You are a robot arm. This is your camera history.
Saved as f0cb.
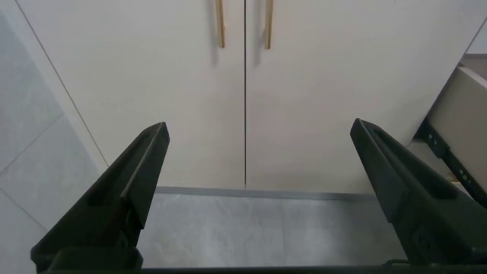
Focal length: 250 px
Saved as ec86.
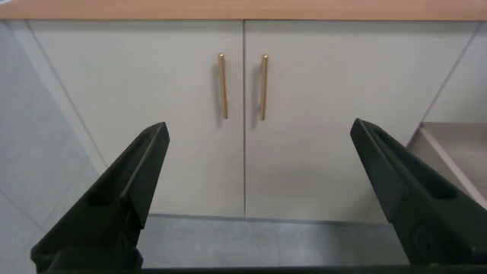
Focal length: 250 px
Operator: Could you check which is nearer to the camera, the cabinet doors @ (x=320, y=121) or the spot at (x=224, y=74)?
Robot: Between the cabinet doors @ (x=320, y=121) and the spot at (x=224, y=74), the one closer to the camera is the spot at (x=224, y=74).
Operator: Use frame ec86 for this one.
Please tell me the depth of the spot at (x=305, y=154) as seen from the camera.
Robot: The spot at (x=305, y=154) lies at roughly 0.609 m from the camera.
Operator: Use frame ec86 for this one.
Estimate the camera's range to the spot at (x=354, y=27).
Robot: The image puts the spot at (x=354, y=27) at a depth of 0.401 m.
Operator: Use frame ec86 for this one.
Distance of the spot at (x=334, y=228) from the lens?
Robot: In camera coordinates, the spot at (x=334, y=228) has a depth of 0.876 m.
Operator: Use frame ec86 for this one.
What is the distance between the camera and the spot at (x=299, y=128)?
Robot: From the lens, the spot at (x=299, y=128) is about 0.553 m away.
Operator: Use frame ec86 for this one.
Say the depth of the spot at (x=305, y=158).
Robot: The estimated depth of the spot at (x=305, y=158) from the camera is 0.618 m.
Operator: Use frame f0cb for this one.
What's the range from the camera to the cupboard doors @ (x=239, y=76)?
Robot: The cupboard doors @ (x=239, y=76) have a depth from the camera of 0.476 m.
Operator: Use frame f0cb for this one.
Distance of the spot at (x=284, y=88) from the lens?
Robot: The spot at (x=284, y=88) sits 0.489 m from the camera.
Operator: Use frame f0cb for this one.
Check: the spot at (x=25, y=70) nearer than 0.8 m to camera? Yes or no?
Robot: Yes.
